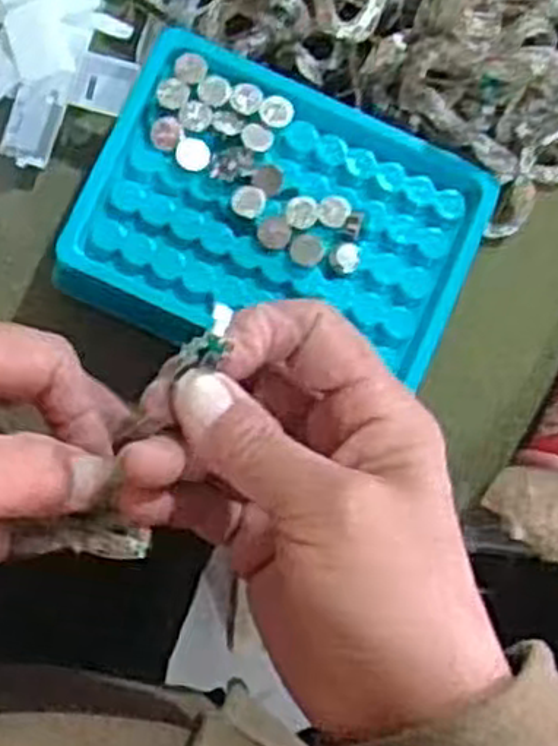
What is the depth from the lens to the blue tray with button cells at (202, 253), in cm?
36.8
